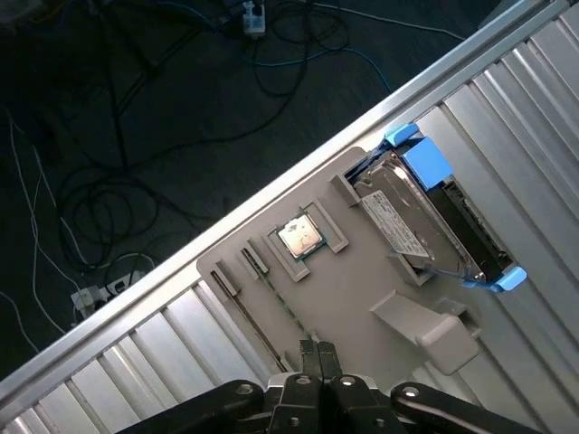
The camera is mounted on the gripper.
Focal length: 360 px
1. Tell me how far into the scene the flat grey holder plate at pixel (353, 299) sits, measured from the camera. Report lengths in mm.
359 mm
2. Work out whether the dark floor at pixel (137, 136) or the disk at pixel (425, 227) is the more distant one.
the dark floor
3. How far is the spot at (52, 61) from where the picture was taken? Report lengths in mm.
1196 mm
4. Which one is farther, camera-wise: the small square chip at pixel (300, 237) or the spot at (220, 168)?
the spot at (220, 168)
